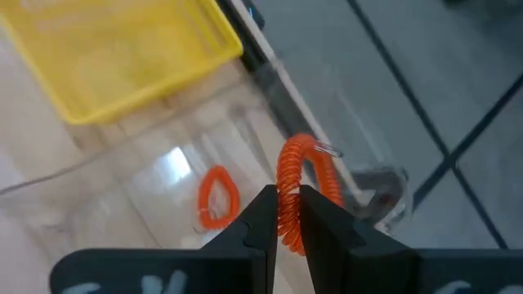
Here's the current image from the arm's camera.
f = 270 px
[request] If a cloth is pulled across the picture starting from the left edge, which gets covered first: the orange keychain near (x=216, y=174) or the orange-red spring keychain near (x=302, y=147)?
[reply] the orange keychain
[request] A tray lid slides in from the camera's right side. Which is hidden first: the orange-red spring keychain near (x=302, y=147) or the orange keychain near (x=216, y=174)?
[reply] the orange-red spring keychain
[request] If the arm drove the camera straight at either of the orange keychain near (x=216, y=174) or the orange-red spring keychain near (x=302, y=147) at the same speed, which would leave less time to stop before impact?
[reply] the orange-red spring keychain
